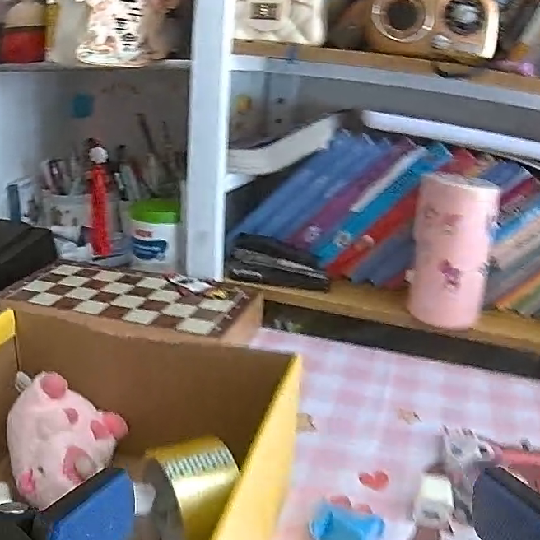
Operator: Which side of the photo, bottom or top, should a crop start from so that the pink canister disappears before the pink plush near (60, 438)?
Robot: Top.
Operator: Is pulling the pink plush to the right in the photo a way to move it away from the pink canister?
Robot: No.
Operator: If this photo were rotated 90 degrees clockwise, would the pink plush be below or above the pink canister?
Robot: Above.
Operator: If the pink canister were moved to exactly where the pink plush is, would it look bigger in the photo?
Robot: Yes.
